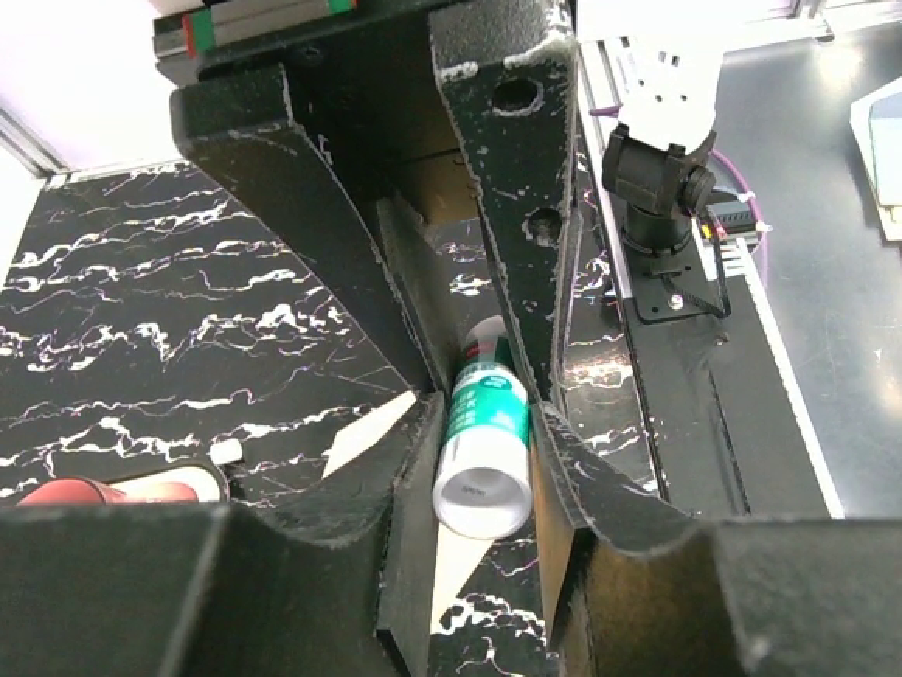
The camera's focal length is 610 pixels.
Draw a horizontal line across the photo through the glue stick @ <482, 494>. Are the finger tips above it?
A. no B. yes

B

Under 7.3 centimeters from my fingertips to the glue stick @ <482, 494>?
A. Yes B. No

A

